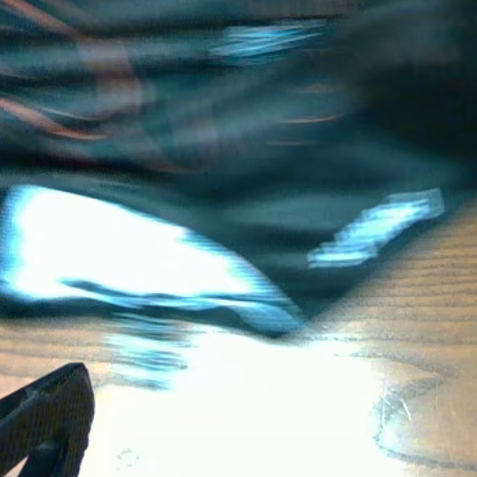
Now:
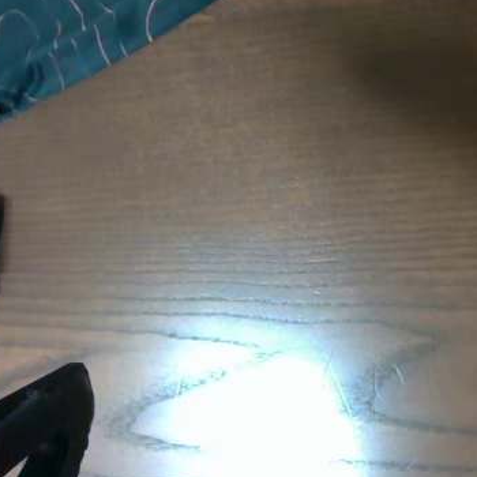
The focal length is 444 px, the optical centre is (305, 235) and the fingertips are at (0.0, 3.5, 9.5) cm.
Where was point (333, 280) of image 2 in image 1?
[342, 314]
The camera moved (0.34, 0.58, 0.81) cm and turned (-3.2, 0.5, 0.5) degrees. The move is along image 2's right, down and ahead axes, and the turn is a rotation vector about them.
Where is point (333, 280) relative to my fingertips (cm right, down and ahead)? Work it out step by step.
In image 1: (342, 314)
Lens distortion: small
Corrected for the turn = (342, 314) rotated by (3.2, -0.5, -0.5) degrees = (338, 288)
Shift in y = 288 - 280 = 8 px, too small to triangulate
Depth by eye ≈ 24.0 cm
Right of the camera = (x - centre x) · depth / focal length = (333 - 305) · 24.0 / 444 = 1.5 cm
Down from the camera = (y - centre y) · depth / focal length = (280 - 235) · 24.0 / 444 = 2.4 cm
From the fingertips = (right, down, depth) - fingertips = (1.5, 2.4, 24.0) - (0.0, 3.5, 9.5) = (1.5, -1.1, 14.5) cm
If I closed now, would that point be between the fingertips? no
